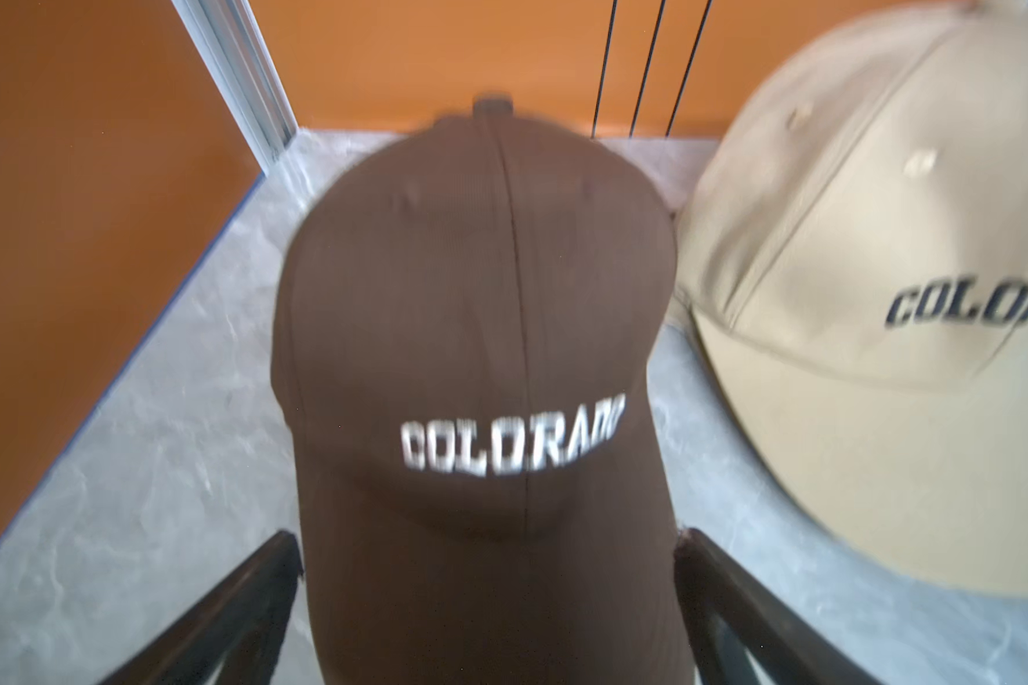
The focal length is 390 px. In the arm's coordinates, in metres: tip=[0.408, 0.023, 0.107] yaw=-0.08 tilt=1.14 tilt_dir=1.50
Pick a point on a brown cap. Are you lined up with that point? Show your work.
Brown cap: at (475, 291)
Where the gripper would land if lowered vertically: (496, 598)
Error right in the image ≈ -0.003 m
Error up in the image ≈ 0.056 m
Image right, in the arm's axes = (cos(yaw), sin(yaw)) = (cos(-0.08), sin(-0.08)) = (0.997, -0.080)
Image up, in the arm's axes = (-sin(yaw), cos(yaw)) = (0.080, 0.997)
Move = error right · image right + error up · image up = -0.003 · (0.997, -0.080) + 0.056 · (0.080, 0.997) = (0.001, 0.056) m
Goal = tip + move = (0.408, 0.023) + (0.001, 0.056) = (0.409, 0.079) m
Length of the move = √(0.001² + 0.056²) = 0.056 m
Lined up (within 0.02 m)? 0.056 ≥ 0.02, so no
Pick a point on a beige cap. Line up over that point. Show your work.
Beige cap: at (879, 230)
Where the gripper would land if lowered vertically: (496, 598)
Error right in the image ≈ 0.163 m
Error up in the image ≈ 0.109 m
Image right, in the arm's axes = (cos(yaw), sin(yaw)) = (cos(-0.08), sin(-0.08)) = (0.997, -0.080)
Image up, in the arm's axes = (-sin(yaw), cos(yaw)) = (0.080, 0.997)
Move = error right · image right + error up · image up = 0.163 · (0.997, -0.080) + 0.109 · (0.080, 0.997) = (0.171, 0.096) m
Goal = tip + move = (0.408, 0.023) + (0.171, 0.096) = (0.579, 0.119) m
Length of the move = √(0.171² + 0.096²) = 0.196 m
Lined up before the move (within 0.02 m)? 0.196 ≥ 0.02, so no
